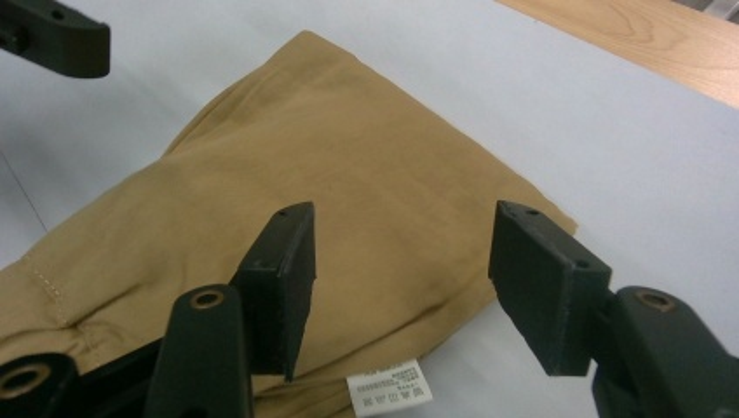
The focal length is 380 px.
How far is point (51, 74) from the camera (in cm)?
26.9
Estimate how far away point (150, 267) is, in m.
0.142
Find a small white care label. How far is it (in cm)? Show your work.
Position in the image: (391, 389)
Edge pixels: (353, 399), (424, 380)
Span in pixels = √((424 − 353)² + (399 − 380)²) = 73 px
Physical span ≈ 2.6 cm
Depth = focal length × physical span ÷ span in pixels = 380 × 2.6 ÷ 73 = 13.5 cm
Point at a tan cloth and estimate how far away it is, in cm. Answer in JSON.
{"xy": [314, 134], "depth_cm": 17.5}
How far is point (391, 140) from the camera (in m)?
0.174
